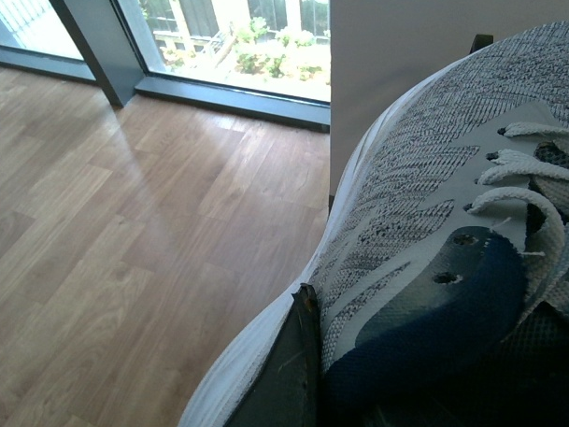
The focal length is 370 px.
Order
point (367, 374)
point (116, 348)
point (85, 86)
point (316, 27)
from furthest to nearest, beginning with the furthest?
point (85, 86), point (316, 27), point (116, 348), point (367, 374)

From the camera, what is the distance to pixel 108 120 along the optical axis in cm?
148.0

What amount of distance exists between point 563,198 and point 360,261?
0.05m

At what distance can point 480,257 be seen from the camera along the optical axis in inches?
2.66

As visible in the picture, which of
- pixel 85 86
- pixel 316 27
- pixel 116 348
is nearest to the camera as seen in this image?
pixel 116 348

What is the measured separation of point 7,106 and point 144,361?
142.5 cm

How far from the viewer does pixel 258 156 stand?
1252mm

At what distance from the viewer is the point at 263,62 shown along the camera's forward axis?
1.37 m

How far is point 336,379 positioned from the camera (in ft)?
0.22

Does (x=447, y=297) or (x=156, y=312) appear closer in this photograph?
(x=447, y=297)

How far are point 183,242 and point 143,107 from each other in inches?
28.71

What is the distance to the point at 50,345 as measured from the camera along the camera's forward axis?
919 mm

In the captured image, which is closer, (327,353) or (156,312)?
(327,353)

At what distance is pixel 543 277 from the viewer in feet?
0.24

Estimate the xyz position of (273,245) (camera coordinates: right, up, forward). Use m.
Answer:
(-0.031, -0.087, 1.025)

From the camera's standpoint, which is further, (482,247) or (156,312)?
(156,312)

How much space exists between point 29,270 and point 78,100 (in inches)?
33.60

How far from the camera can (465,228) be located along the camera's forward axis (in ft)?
0.25

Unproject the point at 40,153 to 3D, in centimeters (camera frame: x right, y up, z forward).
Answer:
(-91.5, 22.4, 139.1)

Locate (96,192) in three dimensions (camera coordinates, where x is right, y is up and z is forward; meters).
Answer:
(-0.622, 0.071, 1.232)

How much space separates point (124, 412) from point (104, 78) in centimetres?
120.5

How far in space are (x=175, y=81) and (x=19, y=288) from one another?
943 mm

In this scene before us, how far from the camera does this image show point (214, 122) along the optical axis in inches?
54.68
